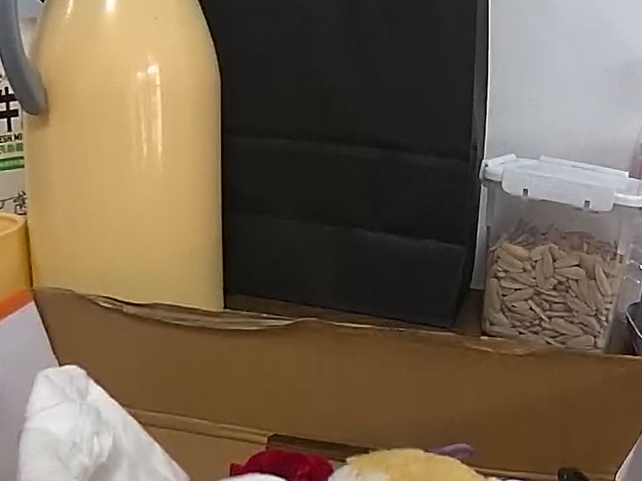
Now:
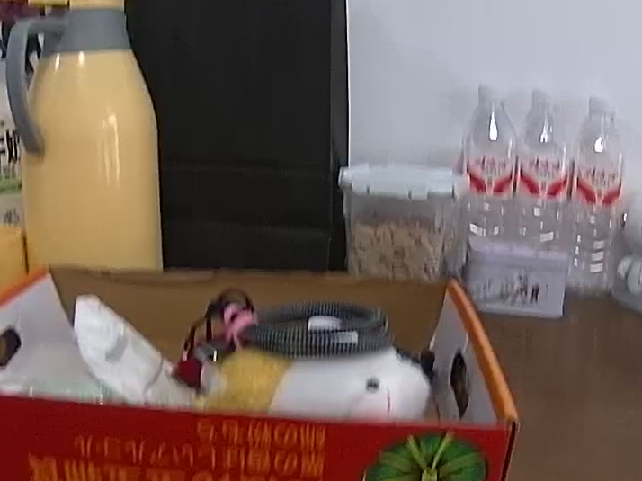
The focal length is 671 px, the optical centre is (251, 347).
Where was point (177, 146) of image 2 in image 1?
[251, 112]
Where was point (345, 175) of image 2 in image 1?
[491, 170]
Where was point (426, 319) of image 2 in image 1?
[626, 429]
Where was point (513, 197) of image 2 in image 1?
out of view
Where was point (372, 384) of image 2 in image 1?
out of view
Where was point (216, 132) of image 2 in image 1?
[306, 95]
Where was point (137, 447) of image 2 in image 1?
out of view
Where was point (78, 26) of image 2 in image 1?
out of view
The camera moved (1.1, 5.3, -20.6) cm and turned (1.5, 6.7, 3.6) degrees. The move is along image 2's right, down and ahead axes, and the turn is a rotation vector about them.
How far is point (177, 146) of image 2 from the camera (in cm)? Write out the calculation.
Match in image 1: (251, 112)
Lens distortion: too large to triangulate
Estimated depth ≈ 70.8 cm
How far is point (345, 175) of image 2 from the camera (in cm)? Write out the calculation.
Match in image 1: (491, 170)
Lens distortion: too large to triangulate
Estimated depth ≈ 65.3 cm
